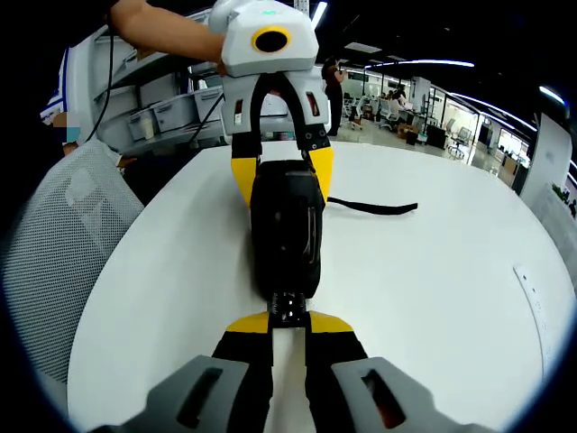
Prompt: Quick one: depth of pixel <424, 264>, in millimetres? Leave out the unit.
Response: 158

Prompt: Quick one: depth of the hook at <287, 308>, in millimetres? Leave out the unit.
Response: 116

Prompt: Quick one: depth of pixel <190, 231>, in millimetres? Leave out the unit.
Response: 201

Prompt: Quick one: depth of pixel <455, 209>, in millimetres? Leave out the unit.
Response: 233

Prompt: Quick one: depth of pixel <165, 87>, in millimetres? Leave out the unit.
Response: 1471

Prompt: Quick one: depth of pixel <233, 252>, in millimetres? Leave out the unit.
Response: 178

